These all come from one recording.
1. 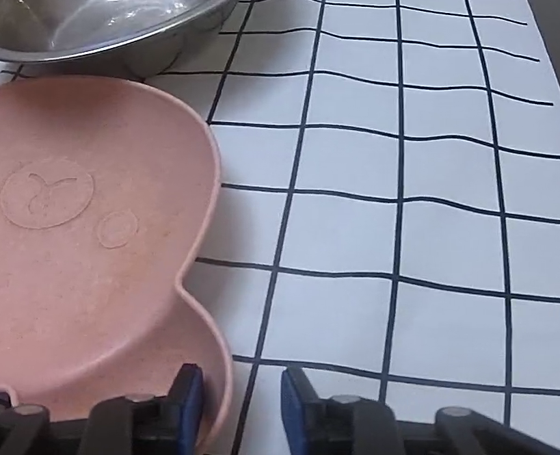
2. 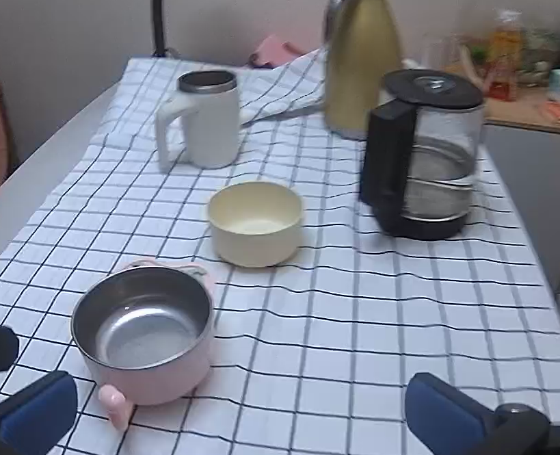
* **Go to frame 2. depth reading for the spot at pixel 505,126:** 87.1 centimeters.
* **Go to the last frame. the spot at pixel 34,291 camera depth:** 53.4 centimeters.
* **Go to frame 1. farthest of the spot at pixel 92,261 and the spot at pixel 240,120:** The spot at pixel 240,120.
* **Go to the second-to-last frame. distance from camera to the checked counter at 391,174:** 21.9 centimeters.
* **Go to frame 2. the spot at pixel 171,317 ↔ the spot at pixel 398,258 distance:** 27.3 centimeters.
